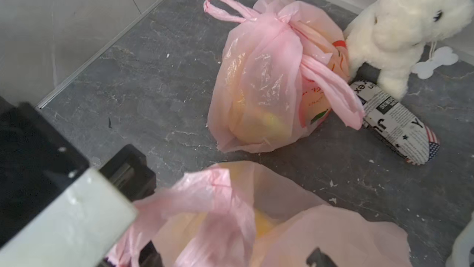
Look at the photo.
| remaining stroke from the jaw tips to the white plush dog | 25.6 cm |
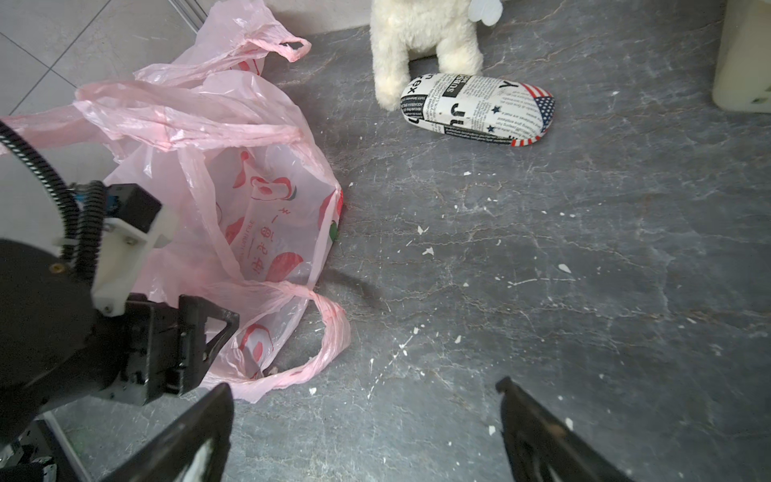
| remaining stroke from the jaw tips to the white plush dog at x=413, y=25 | 28.1 cm |
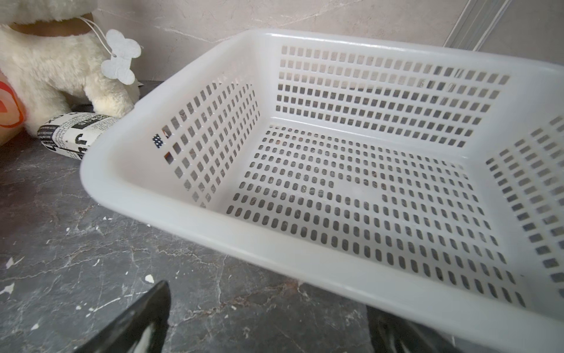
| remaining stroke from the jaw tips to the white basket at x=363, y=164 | 15.2 cm |
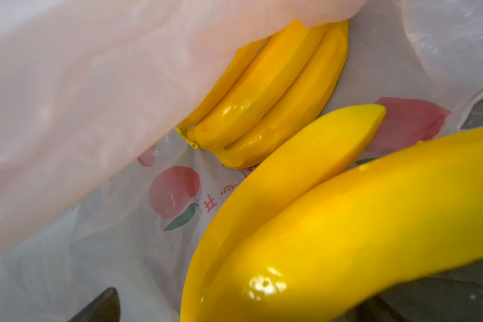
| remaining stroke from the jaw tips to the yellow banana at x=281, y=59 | 10.8 cm |
